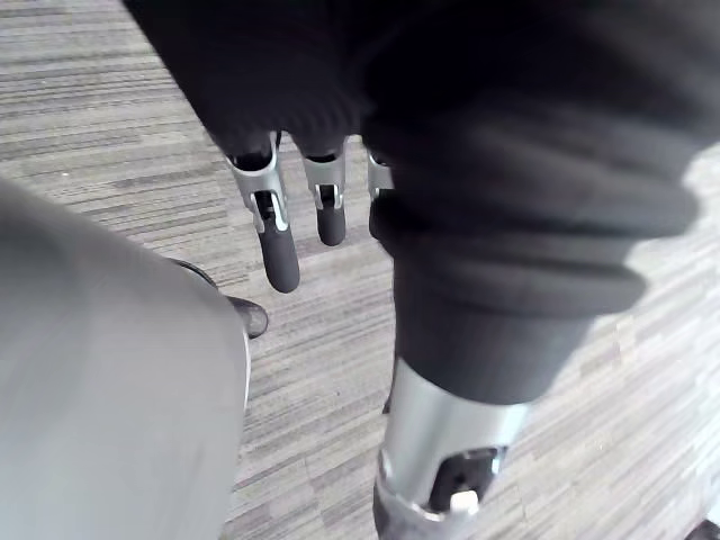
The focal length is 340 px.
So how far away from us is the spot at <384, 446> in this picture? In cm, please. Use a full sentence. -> The distance between the camera and the spot at <384, 446> comes out to 8 cm.
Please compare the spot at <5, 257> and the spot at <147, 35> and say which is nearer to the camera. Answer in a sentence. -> When the spot at <5, 257> and the spot at <147, 35> are compared by distance to the camera, the closer is the spot at <147, 35>.
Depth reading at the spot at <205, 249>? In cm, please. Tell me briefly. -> The depth of the spot at <205, 249> is 56 cm.
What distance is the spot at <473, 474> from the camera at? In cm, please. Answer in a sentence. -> The distance between the lens and the spot at <473, 474> is 7 cm.
